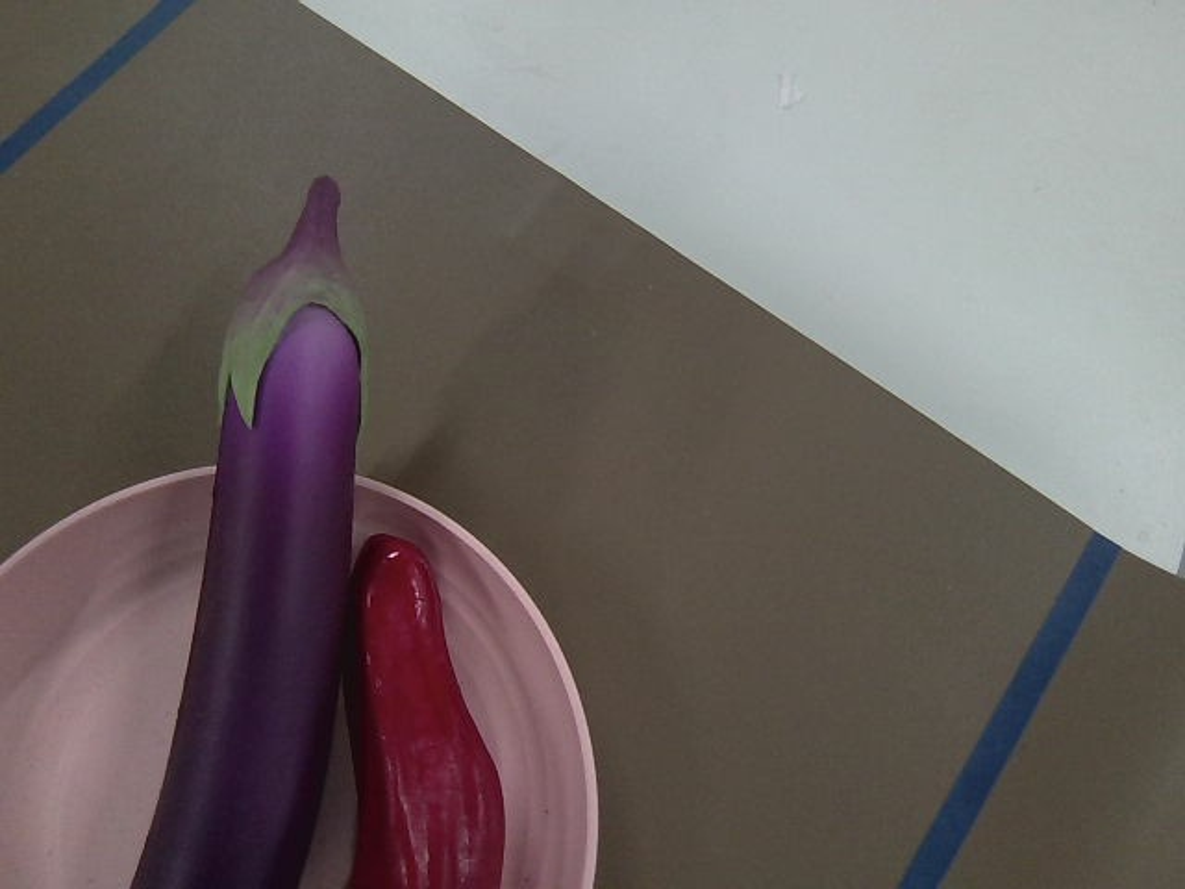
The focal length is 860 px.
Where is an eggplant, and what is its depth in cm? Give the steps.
Position in the image: (249, 754)
Edges: (209, 529), (350, 553)
Size in the image = sqrt((350 - 209)^2 + (553 - 529)^2) = 143 px
True size: about 3.6 cm
Distance from the camera = focal length * true size / size in the image = 860 * 3.6 / 143 = 21.7 cm
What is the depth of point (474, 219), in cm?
32.1
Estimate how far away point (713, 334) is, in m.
0.311
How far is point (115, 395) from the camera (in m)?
0.296
